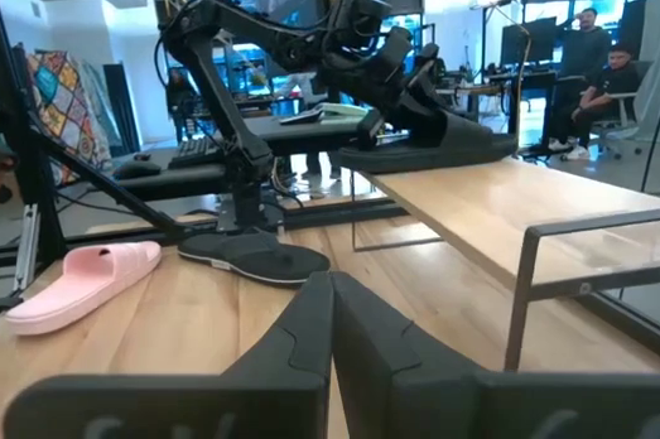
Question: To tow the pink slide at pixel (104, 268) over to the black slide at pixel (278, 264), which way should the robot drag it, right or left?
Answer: Right.

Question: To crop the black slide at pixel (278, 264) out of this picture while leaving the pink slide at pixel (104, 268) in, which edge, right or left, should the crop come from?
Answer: Right.

